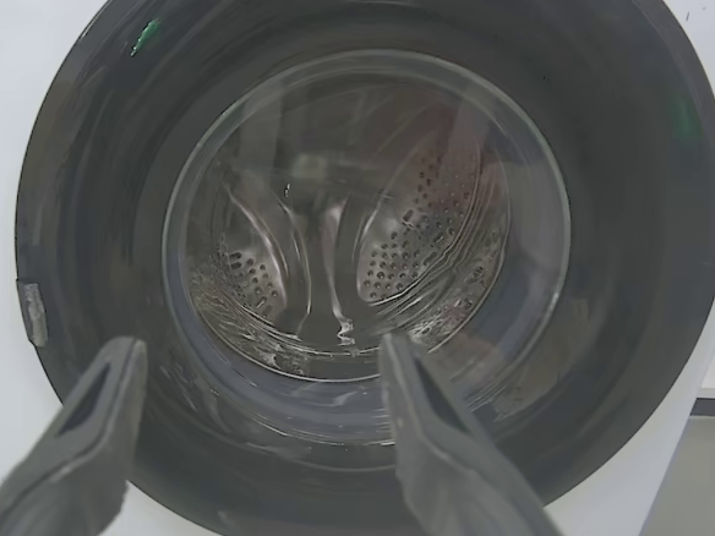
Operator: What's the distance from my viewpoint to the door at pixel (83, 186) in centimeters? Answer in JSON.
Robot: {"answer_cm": 38.1}
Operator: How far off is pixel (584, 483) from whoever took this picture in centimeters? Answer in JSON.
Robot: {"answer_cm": 55.7}
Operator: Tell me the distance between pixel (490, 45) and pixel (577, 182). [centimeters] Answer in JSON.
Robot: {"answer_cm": 11.4}
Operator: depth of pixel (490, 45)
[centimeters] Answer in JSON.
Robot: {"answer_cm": 40.5}
